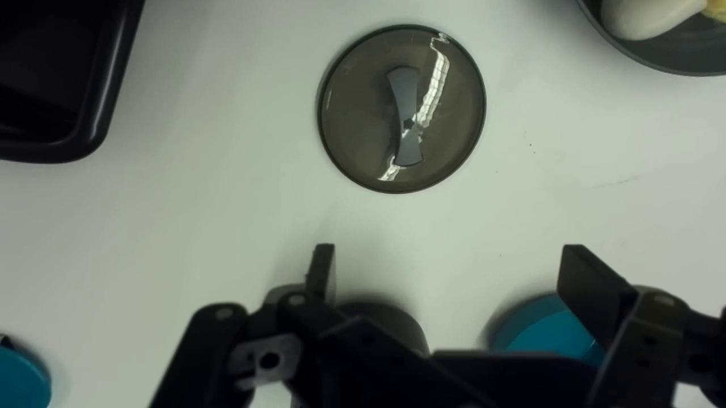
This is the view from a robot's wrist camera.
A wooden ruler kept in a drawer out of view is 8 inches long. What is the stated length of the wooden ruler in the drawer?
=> The wooden ruler is stated to be 8 inches long.
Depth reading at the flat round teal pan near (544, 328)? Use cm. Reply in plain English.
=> Depth: 37.6 centimetres.
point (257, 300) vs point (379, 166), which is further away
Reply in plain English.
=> Point (257, 300) is the farther one.
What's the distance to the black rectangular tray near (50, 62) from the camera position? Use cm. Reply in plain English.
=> About 23.4 centimetres from the camera.
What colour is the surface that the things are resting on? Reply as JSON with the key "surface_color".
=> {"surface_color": "white"}
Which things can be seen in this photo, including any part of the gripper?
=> The photo shows a round see-through grey lid with a handle, a black tray, two teal round objects, a dark round object, a dark bowl with something pale in it, and a black gripper.
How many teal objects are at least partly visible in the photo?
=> There are two teal objects partly visible.
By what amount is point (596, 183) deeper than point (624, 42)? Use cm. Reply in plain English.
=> It's 8.7 centimetres deeper.
